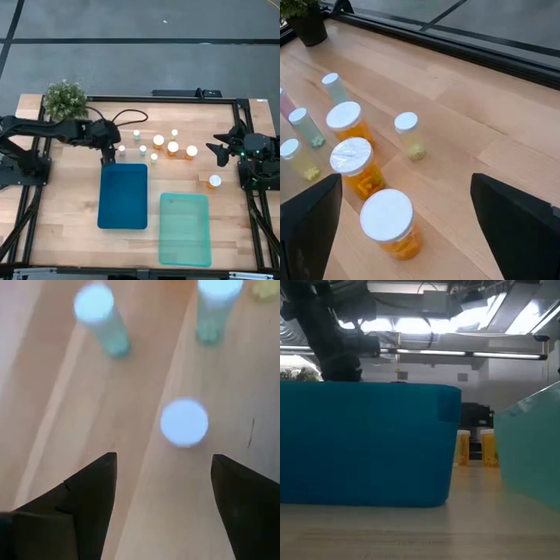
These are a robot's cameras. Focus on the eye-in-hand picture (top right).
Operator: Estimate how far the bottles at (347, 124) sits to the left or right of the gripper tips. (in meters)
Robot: It comes to 0.060 meters to the left.
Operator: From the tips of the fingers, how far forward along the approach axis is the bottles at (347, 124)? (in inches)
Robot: Approximately 7.9 inches.
